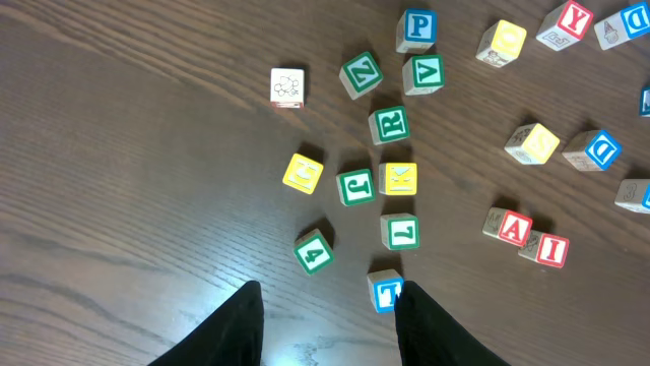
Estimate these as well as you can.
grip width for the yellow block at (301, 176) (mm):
31
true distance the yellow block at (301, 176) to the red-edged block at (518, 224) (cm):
21.8
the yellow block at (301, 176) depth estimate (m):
0.308
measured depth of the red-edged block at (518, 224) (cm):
32.2
